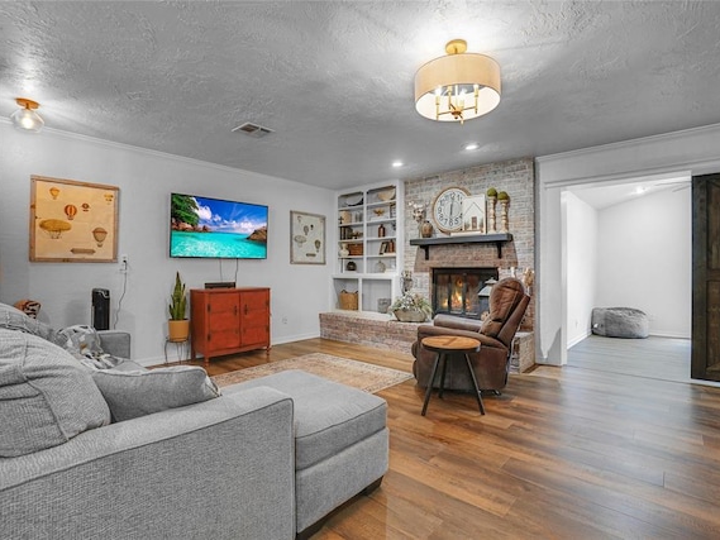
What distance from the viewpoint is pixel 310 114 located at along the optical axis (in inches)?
124

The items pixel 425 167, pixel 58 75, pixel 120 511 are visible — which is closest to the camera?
pixel 120 511

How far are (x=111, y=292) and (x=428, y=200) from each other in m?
3.91

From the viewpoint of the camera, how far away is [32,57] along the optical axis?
2.37m

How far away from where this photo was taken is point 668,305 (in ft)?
19.3

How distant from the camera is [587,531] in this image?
1498 mm

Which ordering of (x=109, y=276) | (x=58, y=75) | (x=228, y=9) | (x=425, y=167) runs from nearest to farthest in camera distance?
1. (x=228, y=9)
2. (x=58, y=75)
3. (x=109, y=276)
4. (x=425, y=167)

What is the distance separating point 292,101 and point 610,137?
9.90ft

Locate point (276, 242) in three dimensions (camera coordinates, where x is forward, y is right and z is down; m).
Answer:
(5.44, -1.19, -0.40)

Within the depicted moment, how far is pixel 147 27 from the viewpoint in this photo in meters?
2.06

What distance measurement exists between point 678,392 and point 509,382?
4.65 feet

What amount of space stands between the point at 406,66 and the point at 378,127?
1061 mm

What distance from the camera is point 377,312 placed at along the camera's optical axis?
5801 mm

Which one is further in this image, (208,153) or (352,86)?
(208,153)

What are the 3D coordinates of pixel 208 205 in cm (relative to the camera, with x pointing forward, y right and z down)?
(460, -181, -78)

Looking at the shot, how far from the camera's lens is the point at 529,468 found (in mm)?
1978

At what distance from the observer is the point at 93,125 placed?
349 centimetres

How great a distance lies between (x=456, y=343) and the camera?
9.17 feet

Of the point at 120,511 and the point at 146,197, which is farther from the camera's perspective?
the point at 146,197

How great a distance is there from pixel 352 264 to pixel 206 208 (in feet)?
8.09

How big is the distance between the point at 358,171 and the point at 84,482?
4517 mm

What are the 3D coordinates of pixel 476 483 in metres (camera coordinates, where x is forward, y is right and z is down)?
(1.85, 0.59, 1.08)
